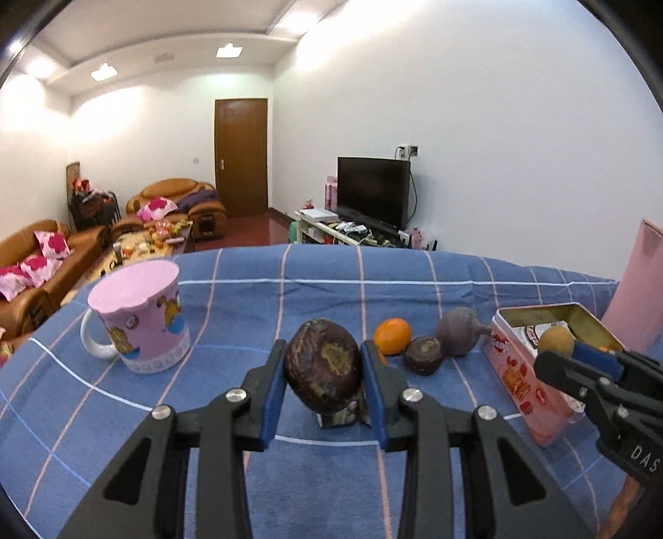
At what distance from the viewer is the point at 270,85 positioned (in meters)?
3.286

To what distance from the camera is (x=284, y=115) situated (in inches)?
124.13

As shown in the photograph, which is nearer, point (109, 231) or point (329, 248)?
point (329, 248)

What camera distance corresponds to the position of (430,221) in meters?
1.454

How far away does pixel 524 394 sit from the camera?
155mm

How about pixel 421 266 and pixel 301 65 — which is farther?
pixel 301 65

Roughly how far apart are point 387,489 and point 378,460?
0.92 inches

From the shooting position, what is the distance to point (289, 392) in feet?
0.627

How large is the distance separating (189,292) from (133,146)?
4.191 m

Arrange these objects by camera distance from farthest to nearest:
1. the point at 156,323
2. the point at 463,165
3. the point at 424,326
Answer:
the point at 463,165 > the point at 424,326 > the point at 156,323

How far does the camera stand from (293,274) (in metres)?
0.291

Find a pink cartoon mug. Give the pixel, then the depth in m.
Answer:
(139,315), 0.168 m

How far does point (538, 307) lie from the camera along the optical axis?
232mm

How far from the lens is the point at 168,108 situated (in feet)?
8.766

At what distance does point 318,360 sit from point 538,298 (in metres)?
0.351

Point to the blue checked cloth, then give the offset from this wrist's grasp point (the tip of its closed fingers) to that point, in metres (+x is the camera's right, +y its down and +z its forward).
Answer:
(265, 303), offset (-0.065, -0.013, 0.151)

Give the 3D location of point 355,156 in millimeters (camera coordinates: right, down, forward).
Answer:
(272, -1096, 1979)

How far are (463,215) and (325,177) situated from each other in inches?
64.36

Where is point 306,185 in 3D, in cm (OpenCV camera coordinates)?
(-21.0, -118.7, 291.5)
